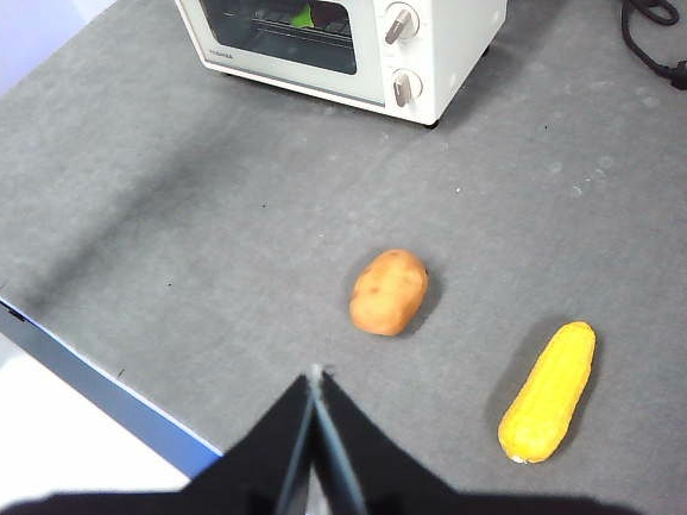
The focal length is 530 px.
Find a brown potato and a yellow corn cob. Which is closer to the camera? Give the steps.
Brown potato: at (389, 291), depth ≈ 48.0 cm
Yellow corn cob: at (547, 390), depth ≈ 41.9 cm
Compare the depths: 41.9 < 48.0
Closer to the camera: yellow corn cob
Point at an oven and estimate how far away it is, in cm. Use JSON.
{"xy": [449, 36], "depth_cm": 56.6}
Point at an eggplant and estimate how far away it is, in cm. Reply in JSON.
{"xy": [303, 18], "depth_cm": 60.0}
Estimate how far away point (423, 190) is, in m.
0.603
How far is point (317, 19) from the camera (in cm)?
58.8
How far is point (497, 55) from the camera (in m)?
0.697
